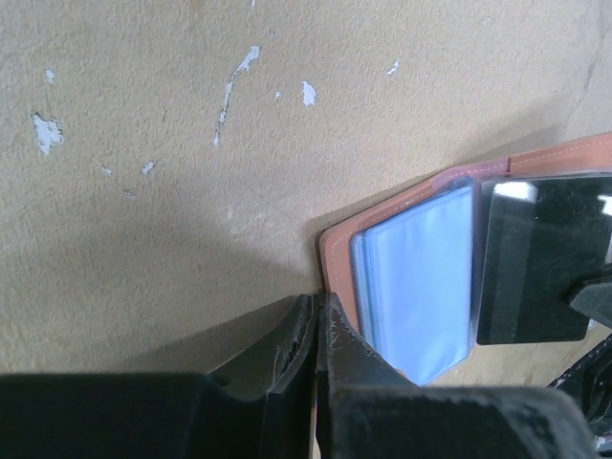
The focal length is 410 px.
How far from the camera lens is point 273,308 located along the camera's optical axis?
0.146 m

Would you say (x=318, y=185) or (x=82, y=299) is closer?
(x=82, y=299)

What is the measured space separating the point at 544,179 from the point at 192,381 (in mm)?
169

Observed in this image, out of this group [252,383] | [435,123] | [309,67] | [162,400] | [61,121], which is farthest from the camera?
[435,123]

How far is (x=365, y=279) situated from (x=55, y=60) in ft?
0.369

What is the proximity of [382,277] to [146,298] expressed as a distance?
0.270ft

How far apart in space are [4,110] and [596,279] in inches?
8.57

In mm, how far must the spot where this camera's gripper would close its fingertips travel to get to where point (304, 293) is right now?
7

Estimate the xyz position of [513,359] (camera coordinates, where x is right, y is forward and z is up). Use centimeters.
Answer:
(13.8, 26.1, -8.6)

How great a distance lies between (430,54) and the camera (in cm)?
15.3

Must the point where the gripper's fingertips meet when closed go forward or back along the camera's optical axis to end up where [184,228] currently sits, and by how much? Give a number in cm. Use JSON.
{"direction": "back", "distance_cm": 2.7}

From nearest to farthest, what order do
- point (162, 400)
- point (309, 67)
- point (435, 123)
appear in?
point (162, 400) → point (309, 67) → point (435, 123)

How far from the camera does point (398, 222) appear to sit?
15.2 centimetres

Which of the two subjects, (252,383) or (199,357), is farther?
(199,357)

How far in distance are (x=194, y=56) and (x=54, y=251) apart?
0.060 metres

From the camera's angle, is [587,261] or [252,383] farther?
[587,261]

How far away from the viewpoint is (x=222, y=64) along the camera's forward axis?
115 mm

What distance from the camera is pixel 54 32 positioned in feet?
0.310

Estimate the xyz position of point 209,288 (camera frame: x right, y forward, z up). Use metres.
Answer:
(-0.030, 0.131, -0.018)

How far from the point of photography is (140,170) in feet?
0.364

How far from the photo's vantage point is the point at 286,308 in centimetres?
14.9

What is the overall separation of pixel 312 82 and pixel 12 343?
4.24 inches

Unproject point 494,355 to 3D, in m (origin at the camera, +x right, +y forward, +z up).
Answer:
(0.118, 0.246, -0.079)

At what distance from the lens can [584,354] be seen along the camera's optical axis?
0.338 m

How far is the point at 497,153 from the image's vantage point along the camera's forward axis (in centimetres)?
19.2

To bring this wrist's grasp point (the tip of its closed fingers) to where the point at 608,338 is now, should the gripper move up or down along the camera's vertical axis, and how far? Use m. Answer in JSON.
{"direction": "down", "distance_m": 0.075}

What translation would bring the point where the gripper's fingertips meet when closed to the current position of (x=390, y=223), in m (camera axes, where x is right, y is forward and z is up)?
(0.027, 0.003, 0.029)
